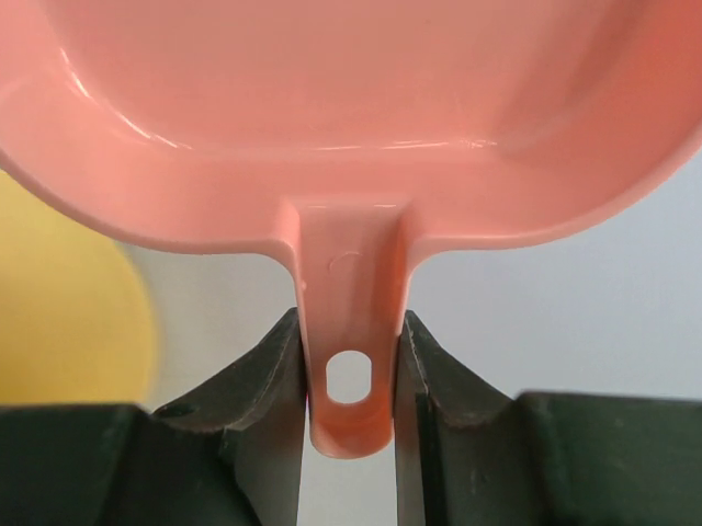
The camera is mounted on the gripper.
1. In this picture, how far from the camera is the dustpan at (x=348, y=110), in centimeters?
11cm
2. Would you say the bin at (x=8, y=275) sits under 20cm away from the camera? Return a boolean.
false
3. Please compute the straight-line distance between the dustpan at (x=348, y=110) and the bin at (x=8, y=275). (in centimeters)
42cm
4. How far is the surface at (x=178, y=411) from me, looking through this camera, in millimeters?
74mm
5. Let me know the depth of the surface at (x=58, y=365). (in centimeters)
40cm
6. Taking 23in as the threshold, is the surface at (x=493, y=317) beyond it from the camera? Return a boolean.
false
